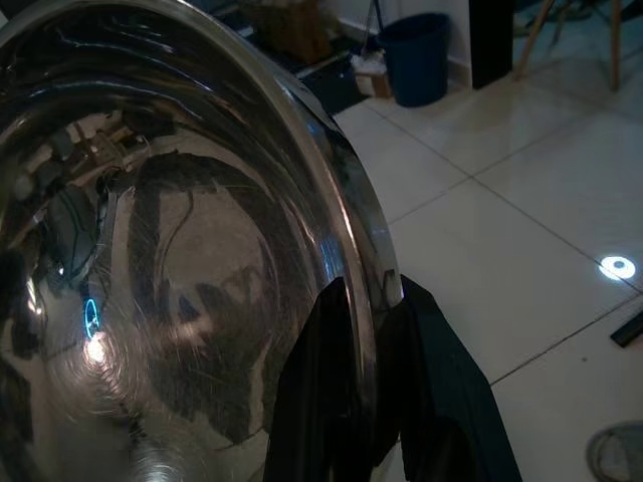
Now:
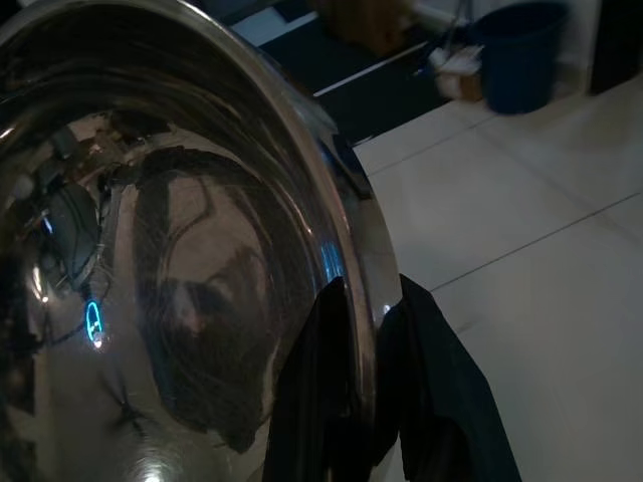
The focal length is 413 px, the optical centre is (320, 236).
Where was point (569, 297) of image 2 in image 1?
[446, 237]
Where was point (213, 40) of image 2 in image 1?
on the gripper
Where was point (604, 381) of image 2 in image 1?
[469, 293]
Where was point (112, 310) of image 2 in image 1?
moved
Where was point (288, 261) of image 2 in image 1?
moved
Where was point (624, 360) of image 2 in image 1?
[482, 277]
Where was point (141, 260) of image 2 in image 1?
moved
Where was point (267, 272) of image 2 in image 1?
moved
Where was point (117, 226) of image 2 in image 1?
moved
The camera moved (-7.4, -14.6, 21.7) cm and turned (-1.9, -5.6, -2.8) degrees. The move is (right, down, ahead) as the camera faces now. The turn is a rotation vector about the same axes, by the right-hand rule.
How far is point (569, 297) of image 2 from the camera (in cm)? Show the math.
Match in image 1: (446, 237)
Lens distortion: small
Corrected for the turn = (446, 237) rotated by (1.9, 5.6, 2.8) degrees = (492, 230)
Disparity in x = 492 - 569 = -77 px
Pixels from centre = 492 - 320 = 172 px
Depth = (focal length × move right - pixels from centre × move ahead) / disparity = (413 × (-7.4) - 172 × 21.7) / (-77) = (-3056.2 - 3732.4) / (-77) = -6788.6 / (-77) = 88.2 cm
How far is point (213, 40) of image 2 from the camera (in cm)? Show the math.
Match in image 1: it moves with the camera, so can't triangulate
Estimated depth ≈ 8.0 cm
